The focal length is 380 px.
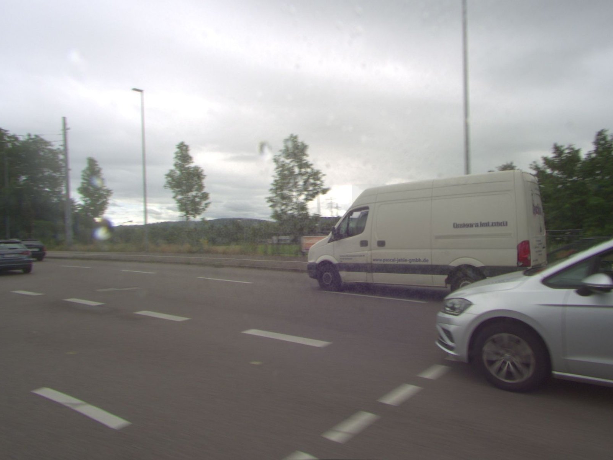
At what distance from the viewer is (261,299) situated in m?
8.96

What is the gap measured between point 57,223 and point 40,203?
6.40 metres

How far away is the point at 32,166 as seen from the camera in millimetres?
50948

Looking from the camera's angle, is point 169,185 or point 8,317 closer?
point 8,317

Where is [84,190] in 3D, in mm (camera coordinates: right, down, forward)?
(-20082, -3438, 35588)

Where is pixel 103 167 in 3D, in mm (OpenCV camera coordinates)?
(-18979, -5620, 36820)

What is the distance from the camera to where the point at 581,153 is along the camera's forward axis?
33.7m

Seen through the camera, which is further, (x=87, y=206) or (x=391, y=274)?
(x=87, y=206)

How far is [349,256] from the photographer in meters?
9.37

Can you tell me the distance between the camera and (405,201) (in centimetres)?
843

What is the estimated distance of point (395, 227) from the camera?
8.53 m

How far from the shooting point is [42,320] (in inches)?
279

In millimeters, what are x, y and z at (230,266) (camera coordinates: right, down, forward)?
(-3502, 1651, 17757)

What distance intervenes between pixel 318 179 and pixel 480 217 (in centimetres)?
1592

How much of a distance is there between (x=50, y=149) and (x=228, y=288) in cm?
5276

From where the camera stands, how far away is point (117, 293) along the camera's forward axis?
33.7 ft

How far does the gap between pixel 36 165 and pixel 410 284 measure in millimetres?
55435

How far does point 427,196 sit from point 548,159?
1315 inches

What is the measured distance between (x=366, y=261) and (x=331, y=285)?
1231 millimetres

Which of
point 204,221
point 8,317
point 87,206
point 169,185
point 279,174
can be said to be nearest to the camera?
point 8,317

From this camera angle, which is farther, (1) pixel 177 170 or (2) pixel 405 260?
(1) pixel 177 170

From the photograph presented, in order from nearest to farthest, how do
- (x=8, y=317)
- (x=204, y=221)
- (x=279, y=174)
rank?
(x=8, y=317), (x=279, y=174), (x=204, y=221)

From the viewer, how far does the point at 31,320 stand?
7.10 meters
